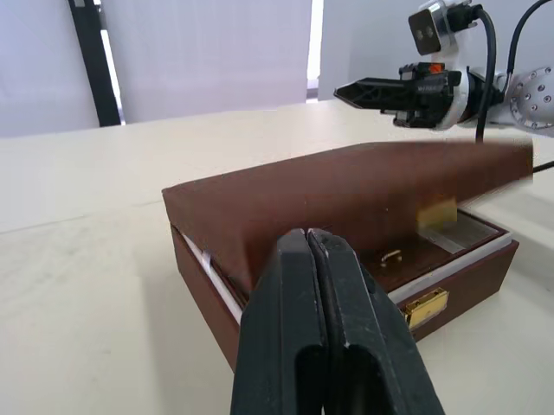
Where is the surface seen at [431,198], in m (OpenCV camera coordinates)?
(0.090, -0.005, 0.200)

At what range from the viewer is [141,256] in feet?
1.073

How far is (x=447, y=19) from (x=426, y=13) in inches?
0.83

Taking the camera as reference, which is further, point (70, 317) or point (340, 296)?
point (70, 317)

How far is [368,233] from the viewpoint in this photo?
7.29 inches

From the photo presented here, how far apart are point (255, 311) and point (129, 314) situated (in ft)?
0.760

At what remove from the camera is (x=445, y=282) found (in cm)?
21.4

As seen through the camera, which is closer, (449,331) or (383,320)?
(383,320)

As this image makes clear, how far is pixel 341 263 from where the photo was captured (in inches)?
2.93

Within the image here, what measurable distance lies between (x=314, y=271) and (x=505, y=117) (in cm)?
35.1

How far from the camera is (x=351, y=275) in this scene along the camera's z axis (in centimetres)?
7.1

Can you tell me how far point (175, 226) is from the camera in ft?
0.823

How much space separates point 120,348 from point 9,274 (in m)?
0.155

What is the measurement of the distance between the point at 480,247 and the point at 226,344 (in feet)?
0.597

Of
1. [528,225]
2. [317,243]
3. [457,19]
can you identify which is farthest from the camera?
[528,225]

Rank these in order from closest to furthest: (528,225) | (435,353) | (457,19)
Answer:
(435,353)
(457,19)
(528,225)

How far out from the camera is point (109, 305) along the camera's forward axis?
0.882 ft

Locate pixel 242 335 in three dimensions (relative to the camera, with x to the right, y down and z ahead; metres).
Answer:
(-0.007, 0.024, 0.063)

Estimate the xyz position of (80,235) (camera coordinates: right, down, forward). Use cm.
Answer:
(-20.8, 3.1, 35.7)

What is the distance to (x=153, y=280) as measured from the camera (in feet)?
0.973

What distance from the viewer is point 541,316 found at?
254 millimetres

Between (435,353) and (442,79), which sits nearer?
(435,353)

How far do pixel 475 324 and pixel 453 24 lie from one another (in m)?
0.258
